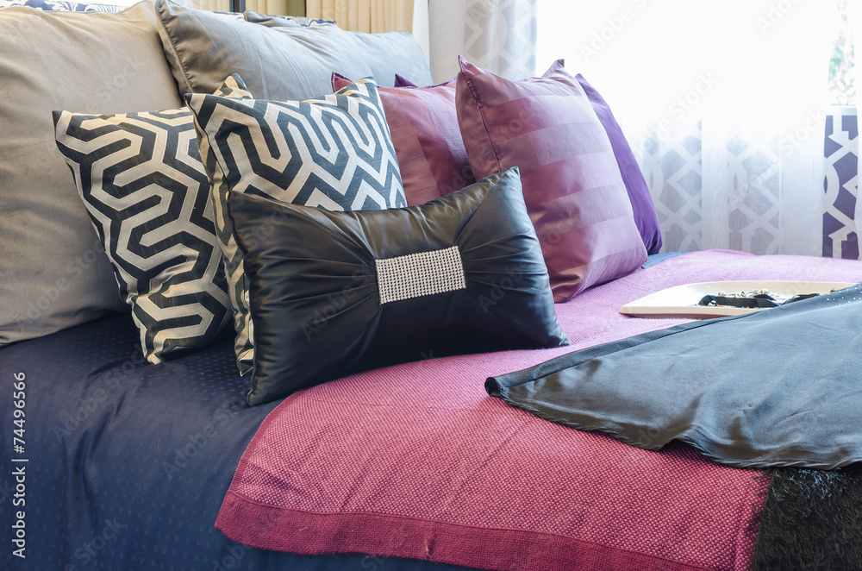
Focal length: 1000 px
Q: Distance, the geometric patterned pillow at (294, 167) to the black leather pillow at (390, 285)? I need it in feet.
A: ~0.8 feet
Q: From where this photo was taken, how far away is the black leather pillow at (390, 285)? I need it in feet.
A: ~4.8 feet
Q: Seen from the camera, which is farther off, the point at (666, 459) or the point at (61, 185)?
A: the point at (61, 185)
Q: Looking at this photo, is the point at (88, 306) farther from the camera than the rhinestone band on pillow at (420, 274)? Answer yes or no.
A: yes
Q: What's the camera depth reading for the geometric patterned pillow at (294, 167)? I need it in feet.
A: ~5.0 feet
